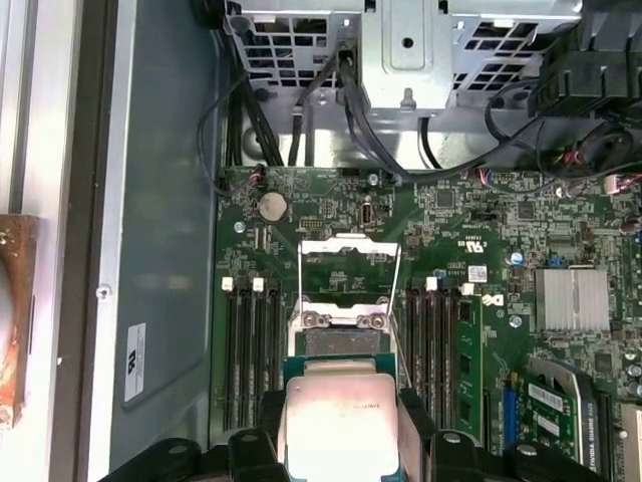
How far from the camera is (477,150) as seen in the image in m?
0.301

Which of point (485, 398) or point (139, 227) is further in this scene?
point (485, 398)

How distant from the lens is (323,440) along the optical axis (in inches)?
5.85

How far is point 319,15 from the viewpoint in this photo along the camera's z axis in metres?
0.215

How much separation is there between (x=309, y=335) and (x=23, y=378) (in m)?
0.217

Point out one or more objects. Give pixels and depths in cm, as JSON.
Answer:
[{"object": "cpu cover", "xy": [349, 244], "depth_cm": 24.1}]

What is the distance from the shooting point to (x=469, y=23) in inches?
8.62

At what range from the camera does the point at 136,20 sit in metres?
0.140

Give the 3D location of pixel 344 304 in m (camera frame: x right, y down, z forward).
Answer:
(0.018, 0.041, 0.277)

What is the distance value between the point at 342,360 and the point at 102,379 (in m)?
0.086

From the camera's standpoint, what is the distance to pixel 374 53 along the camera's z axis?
208 millimetres

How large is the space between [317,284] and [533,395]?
0.496ft

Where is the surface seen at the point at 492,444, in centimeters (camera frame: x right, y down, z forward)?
(11.8, 13.6, 26.9)

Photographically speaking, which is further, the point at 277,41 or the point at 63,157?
the point at 63,157

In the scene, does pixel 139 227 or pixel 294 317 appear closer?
pixel 139 227

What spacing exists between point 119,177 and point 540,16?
0.744ft

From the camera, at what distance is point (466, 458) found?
0.321 ft

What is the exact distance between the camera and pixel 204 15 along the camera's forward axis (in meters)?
0.238
